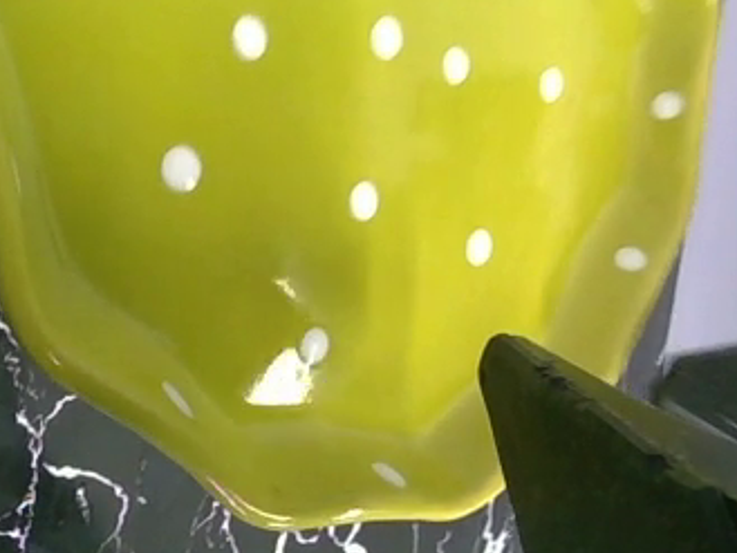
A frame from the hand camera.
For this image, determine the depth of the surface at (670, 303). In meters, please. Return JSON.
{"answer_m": 0.698}
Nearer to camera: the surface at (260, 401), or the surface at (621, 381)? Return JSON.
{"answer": "surface at (260, 401)"}
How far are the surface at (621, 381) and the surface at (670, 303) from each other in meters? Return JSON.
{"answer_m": 0.101}
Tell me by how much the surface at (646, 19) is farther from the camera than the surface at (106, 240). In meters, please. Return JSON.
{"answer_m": 0.088}
